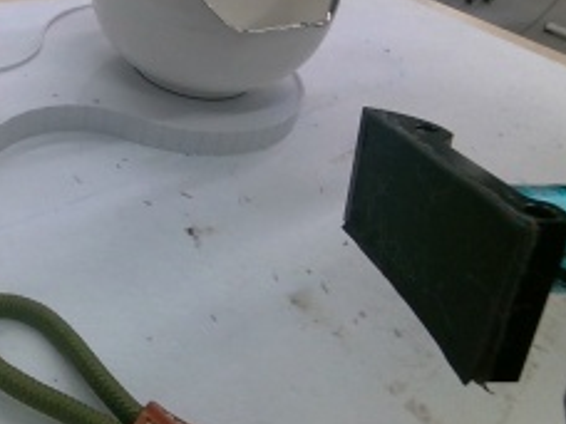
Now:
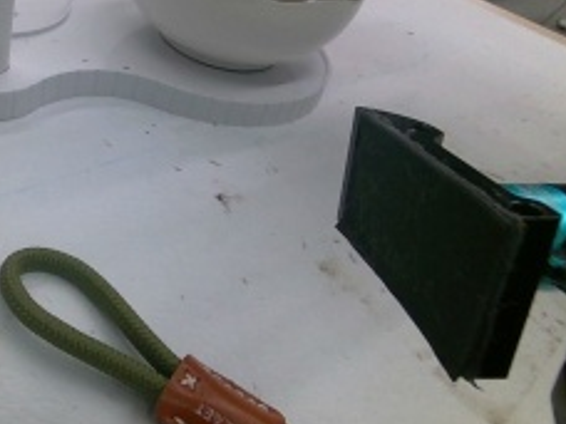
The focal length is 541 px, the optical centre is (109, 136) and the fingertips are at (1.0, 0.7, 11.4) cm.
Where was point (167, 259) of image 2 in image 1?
[134, 299]
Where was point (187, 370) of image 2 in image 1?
[148, 419]
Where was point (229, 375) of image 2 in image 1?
[194, 421]
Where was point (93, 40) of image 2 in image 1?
[64, 74]
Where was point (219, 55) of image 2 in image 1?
[191, 84]
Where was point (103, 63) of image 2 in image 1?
[73, 97]
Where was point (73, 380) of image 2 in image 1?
out of view
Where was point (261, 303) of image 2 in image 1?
[230, 341]
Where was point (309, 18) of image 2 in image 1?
[278, 43]
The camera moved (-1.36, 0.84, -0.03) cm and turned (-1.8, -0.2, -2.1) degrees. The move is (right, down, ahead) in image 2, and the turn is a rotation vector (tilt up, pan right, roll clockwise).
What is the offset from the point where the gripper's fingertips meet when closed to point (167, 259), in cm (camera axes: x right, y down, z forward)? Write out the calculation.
Same point in image 1: (134, 299)
Lens distortion: small
With the camera's turn undone = (134, 299) rotated by (1.8, 0.2, 2.1) degrees = (130, 281)
Parallax in x = 130 - 167 = -37 px
Pixels from centre = 130 - 109 = 21 px
Depth = (focal length · move right - pixels from centre · move ahead) / parallax = (541 · (-1.36) - 21 · (-0.03)) / (-37) = (-735.76 - (-0.63)) / (-37) = -735.13 / (-37) = 19.9 cm
Right of the camera = (x - centre x) · depth / focal length = (167 - 109) · 19.9 / 541 = 2.1 cm
Down from the camera = (y - centre y) · depth / focal length = (259 - 136) · 19.9 / 541 = 4.5 cm
Offset = (right, down, depth) - fingertips = (2.1, 4.5, 19.9) - (1.0, 0.7, 11.4) = (1.1, 3.8, 8.5) cm
Is that point where the fingertips would close? no
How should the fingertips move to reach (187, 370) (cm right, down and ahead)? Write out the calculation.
Same point in image 1: (148, 419)
Lens distortion: small
With the camera's turn undone = (148, 419) rotated by (1.8, 0.2, 2.1) degrees = (139, 399)
Parallax in x = 139 - 187 = -48 px
Pixels from centre = 139 - 109 = 30 px
Depth = (focal length · move right - pixels from centre · move ahead) / parallax = (541 · (-1.36) - 30 · (-0.03)) / (-48) = (-735.76 - (-0.9)) / (-48) = -734.86 / (-48) = 15.3 cm
Right of the camera = (x - centre x) · depth / focal length = (187 - 109) · 15.3 / 541 = 2.2 cm
Down from the camera = (y - centre y) · depth / focal length = (370 - 136) · 15.3 / 541 = 6.6 cm
Offset = (right, down, depth) - fingertips = (2.2, 6.6, 15.3) - (1.0, 0.7, 11.4) = (1.2, 5.9, 3.9) cm
Is that point where the fingertips would close? no
